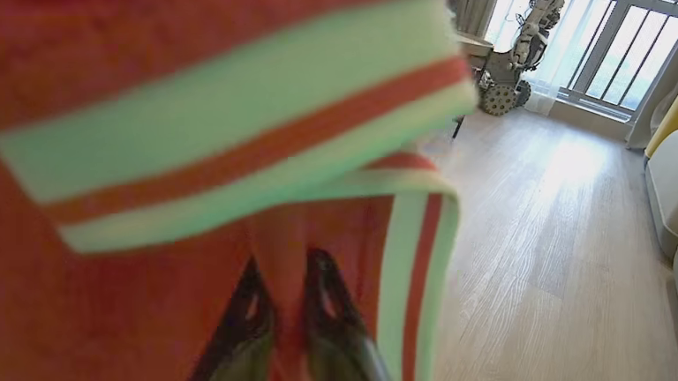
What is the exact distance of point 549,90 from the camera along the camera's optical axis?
3.502 meters

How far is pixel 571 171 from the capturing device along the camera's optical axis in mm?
2335

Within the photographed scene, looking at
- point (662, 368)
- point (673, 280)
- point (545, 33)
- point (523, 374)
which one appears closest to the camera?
point (523, 374)

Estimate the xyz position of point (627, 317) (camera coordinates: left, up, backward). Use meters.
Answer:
(-0.756, -0.337, -1.241)

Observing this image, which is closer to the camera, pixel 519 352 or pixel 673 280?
pixel 519 352

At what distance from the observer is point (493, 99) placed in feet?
10.122

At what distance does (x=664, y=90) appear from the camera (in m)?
3.074

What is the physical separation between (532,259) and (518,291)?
0.218 m

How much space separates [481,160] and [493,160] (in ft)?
0.210

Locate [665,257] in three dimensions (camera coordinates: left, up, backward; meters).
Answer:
(-1.142, -0.238, -1.669)

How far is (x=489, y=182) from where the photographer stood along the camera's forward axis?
1.892 meters

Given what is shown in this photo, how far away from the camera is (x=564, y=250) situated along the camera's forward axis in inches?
59.19

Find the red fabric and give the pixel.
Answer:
(120, 52)

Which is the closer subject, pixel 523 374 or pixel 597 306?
pixel 523 374

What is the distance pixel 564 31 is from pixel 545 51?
0.673ft

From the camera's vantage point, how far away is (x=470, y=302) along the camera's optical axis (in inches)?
43.47

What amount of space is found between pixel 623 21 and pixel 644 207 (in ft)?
5.959

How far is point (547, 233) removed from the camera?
5.202ft
